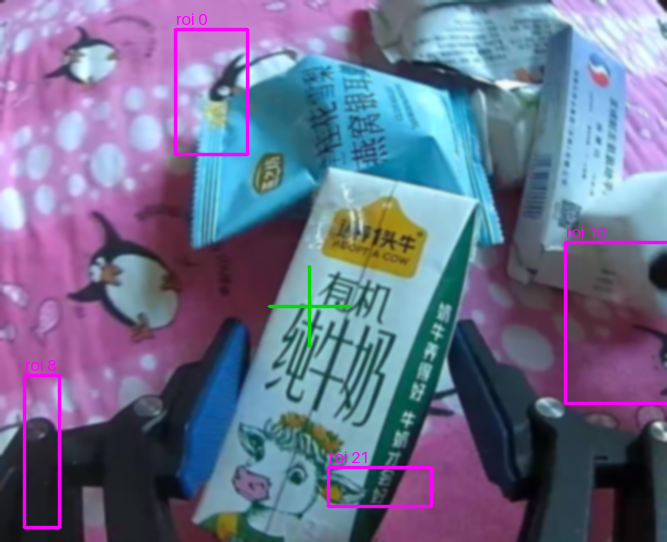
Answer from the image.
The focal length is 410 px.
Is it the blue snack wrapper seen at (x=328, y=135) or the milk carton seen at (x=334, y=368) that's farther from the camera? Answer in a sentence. Of the two, the blue snack wrapper seen at (x=328, y=135) and the milk carton seen at (x=334, y=368), the farther is the blue snack wrapper.
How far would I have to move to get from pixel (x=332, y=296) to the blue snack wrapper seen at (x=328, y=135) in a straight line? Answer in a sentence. Going straight from pixel (x=332, y=296) to the blue snack wrapper seen at (x=328, y=135) covers 2.5 inches.
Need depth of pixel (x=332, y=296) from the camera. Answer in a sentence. The picture puts pixel (x=332, y=296) at a depth of 4.3 inches.
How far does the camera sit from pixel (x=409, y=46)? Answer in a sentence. In this image, the depth of pixel (x=409, y=46) is roughly 6.5 inches.
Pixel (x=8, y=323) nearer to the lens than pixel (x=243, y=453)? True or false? False.
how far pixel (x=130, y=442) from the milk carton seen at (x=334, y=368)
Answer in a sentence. The distance of pixel (x=130, y=442) from the milk carton seen at (x=334, y=368) is about 2.1 inches.
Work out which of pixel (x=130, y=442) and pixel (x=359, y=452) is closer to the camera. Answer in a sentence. In the depth comparison of pixel (x=130, y=442) and pixel (x=359, y=452), the closer one is pixel (x=130, y=442).
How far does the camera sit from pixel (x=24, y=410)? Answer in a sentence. The distance from the camera to pixel (x=24, y=410) is 5.5 inches.
